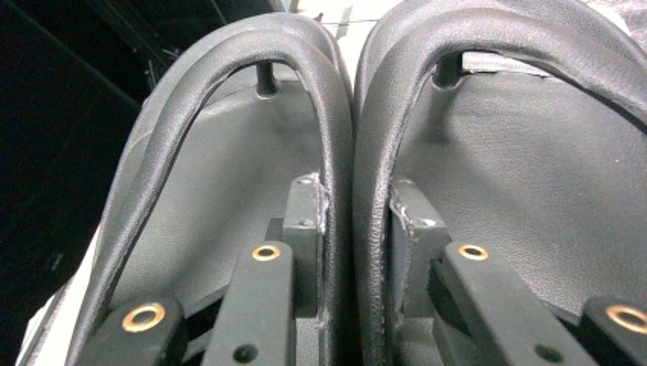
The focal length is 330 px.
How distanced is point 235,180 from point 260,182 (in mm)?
14

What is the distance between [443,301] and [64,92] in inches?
49.85

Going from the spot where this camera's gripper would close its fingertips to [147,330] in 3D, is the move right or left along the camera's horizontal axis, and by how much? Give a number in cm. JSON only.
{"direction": "left", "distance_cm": 3.7}

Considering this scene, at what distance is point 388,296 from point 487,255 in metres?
0.028

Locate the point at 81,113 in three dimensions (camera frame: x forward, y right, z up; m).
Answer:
(1.046, -0.767, 0.220)

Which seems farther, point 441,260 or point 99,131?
point 99,131

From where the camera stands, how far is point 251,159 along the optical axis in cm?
16.2

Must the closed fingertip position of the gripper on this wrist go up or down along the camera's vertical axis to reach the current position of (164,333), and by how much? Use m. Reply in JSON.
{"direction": "down", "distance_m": 0.018}

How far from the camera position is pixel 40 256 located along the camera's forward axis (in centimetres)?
98.0

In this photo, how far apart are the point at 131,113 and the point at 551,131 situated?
1361mm

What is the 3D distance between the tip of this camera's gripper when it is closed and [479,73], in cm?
7.9

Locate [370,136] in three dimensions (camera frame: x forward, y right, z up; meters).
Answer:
(0.091, 0.013, 0.013)

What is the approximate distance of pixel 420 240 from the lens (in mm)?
72

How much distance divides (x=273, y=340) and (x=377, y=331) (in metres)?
0.040

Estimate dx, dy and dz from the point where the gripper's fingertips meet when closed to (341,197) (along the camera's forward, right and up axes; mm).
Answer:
(-19, -4, 2)

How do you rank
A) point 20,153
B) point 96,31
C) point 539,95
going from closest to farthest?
point 539,95, point 20,153, point 96,31

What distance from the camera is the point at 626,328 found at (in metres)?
0.053

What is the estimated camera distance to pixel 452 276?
64mm

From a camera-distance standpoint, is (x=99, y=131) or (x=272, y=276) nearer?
(x=272, y=276)

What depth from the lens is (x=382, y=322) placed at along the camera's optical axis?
0.082 metres

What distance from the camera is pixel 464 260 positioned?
65mm

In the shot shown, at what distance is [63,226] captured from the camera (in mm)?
1026

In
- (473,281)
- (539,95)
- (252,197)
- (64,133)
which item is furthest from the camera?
(64,133)

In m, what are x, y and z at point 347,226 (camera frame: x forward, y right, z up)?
(0.093, 0.007, -0.012)

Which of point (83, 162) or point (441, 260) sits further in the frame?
point (83, 162)

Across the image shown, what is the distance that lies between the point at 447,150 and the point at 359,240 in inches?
2.17

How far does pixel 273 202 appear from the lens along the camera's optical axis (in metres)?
0.140
